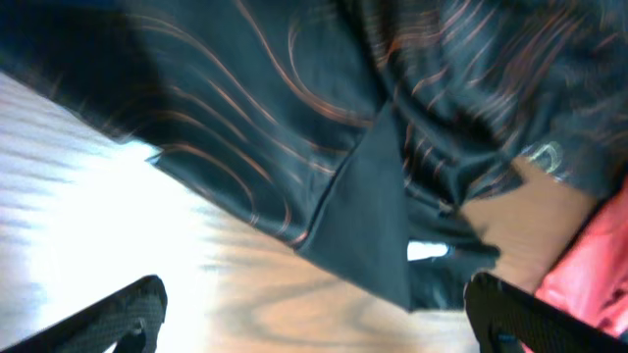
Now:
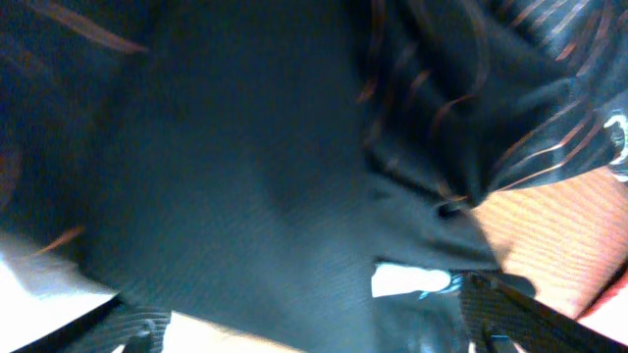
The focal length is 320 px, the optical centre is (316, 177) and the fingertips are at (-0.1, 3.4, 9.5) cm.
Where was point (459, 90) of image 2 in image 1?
[444, 155]
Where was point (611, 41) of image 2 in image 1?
[526, 122]
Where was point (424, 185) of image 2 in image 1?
[432, 201]
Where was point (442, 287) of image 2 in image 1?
[443, 254]
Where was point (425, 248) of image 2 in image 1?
[434, 232]
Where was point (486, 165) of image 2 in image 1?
[461, 190]
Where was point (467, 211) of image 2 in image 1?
[455, 212]
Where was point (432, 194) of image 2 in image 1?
[436, 205]
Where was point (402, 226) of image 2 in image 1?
[422, 221]
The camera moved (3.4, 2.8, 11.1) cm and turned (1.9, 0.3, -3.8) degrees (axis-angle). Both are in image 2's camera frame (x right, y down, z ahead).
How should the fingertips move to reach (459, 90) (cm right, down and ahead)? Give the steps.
Match in image 1: (444, 155)
Lens distortion: small
Corrected for the turn = (444, 155) rotated by (-1.9, -0.3, 3.8) degrees = (443, 174)
Shift in y = 174 - 90 = 84 px
Pixels from centre = 174 - 177 = -3 px
Depth = (focal length * move down - pixels from centre * move ahead) / shift = (320 * 2.8 - (-3) * 11.1) / 84 = (896 - (-33.3)) / 84 = 929.3 / 84 = 11.1 cm
Right of the camera = (x - centre x) * depth / focal length = (459 - 316) * 11.1 / 320 = 5.0 cm
Down from the camera = (y - centre y) * depth / focal length = (90 - 177) * 11.1 / 320 = -3.0 cm
Offset = (right, down, depth) - fingertips = (5.0, -3.0, 11.1) - (-0.1, 3.4, 9.5) = (5.1, -6.4, 1.6) cm
Would the fingertips close on that exact spot? no
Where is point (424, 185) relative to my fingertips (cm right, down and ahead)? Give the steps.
Match in image 1: (432, 201)
Lens distortion: small
Corrected for the turn = (432, 201) rotated by (-1.9, -0.3, 3.8) degrees = (428, 219)
Shift in y = 219 - 185 = 34 px
Pixels from centre = 219 - 177 = 42 px
Depth = (focal length * move down - pixels from centre * move ahead) / shift = (320 * 2.8 - 42 * 11.1) / 34 = (896 - 466.2) / 34 = 429.8 / 34 = 12.6 cm
Right of the camera = (x - centre x) * depth / focal length = (424 - 316) * 12.6 / 320 = 4.3 cm
Down from the camera = (y - centre y) * depth / focal length = (185 - 177) * 12.6 / 320 = 0.3 cm
Offset = (right, down, depth) - fingertips = (4.3, 0.3, 12.6) - (-0.1, 3.4, 9.5) = (4.4, -3.1, 3.1) cm
Would the fingertips close on that exact spot? no
